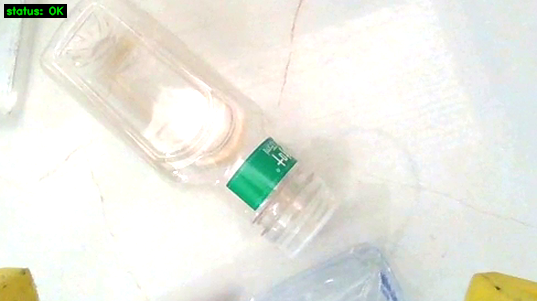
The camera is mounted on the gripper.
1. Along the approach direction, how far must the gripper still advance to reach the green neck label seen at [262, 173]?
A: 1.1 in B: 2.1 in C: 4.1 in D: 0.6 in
C
